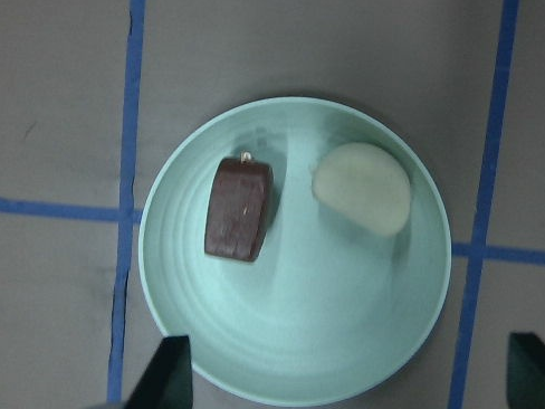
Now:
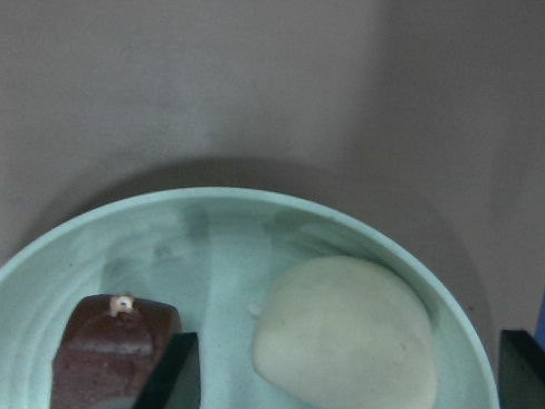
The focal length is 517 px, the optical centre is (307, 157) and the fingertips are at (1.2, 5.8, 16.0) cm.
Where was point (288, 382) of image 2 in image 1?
[330, 198]
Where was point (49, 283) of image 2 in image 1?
[202, 159]
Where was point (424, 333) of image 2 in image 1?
[405, 180]
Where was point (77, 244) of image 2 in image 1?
[218, 134]
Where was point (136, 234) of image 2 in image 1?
[249, 132]
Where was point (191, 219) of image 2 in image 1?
[278, 123]
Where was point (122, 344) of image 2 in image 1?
[246, 174]
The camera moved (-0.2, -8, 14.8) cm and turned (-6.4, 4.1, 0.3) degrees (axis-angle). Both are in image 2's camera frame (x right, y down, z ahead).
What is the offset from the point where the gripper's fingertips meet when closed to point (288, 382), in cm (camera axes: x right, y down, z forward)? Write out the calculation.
In image 1: (330, 198)
Lens distortion: small
Corrected for the turn = (330, 198) rotated by (6.4, -4.1, -0.3) degrees = (293, 140)
Shift in y = 140 - 382 = -242 px
Pixels from centre = 140 - 157 = -17 px
Depth = (focal length * move down - pixels from centre * move ahead) / shift = (517 * (-8) - (-17) * 14.8) / (-242) = (-4136 - (-251.6)) / (-242) = -3884.4 / (-242) = 16.1 cm
Right of the camera = (x - centre x) * depth / focal length = (288 - 307) * 16.1 / 517 = -0.6 cm
Down from the camera = (y - centre y) * depth / focal length = (382 - 157) * 16.1 / 517 = 7.0 cm
Offset = (right, down, depth) - fingertips = (-0.6, 7.0, 16.1) - (1.2, 5.8, 16.0) = (-1.8, 1.2, 0.1) cm
Would the fingertips close on that exact spot? maybe
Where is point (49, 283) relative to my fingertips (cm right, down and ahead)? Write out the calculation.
In image 1: (202, 159)
Lens distortion: small
Corrected for the turn = (202, 159) rotated by (6.4, -4.1, -0.3) degrees = (162, 101)
Shift in y = 101 - 283 = -182 px
Pixels from centre = 101 - 157 = -56 px
Depth = (focal length * move down - pixels from centre * move ahead) / shift = (517 * (-8) - (-56) * 14.8) / (-182) = (-4136 - (-828.8)) / (-182) = -3307.2 / (-182) = 18.2 cm
Right of the camera = (x - centre x) * depth / focal length = (49 - 307) * 18.2 / 517 = -9.1 cm
Down from the camera = (y - centre y) * depth / focal length = (283 - 157) * 18.2 / 517 = 4.4 cm
Offset = (right, down, depth) - fingertips = (-9.1, 4.4, 18.2) - (1.2, 5.8, 16.0) = (-10.3, -1.4, 2.2) cm
Would the fingertips close on that exact spot? no
